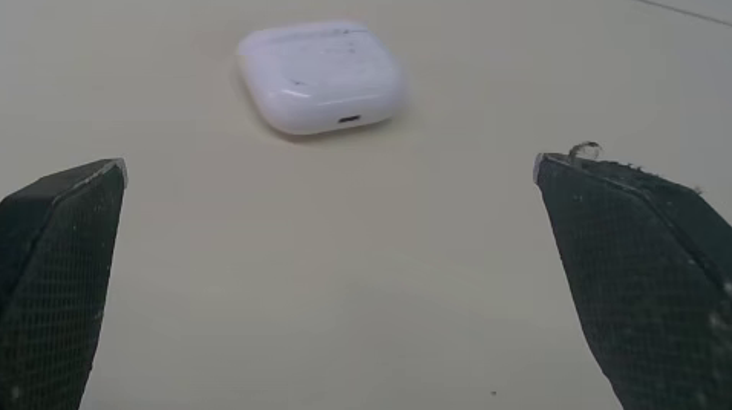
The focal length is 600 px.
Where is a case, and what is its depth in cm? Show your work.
Location: (322, 77)
Endpoints: (248, 91), (396, 61)
Size in pixels = √((396 - 248)² + (91 - 61)²) = 151 px
Real size ≈ 4.9 cm
Depth = focal length · real size / size in pixels = 600 · 4.9 / 151 = 19.5 cm
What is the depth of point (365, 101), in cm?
18.5
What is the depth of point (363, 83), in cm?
18.5
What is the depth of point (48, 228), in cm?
7.0
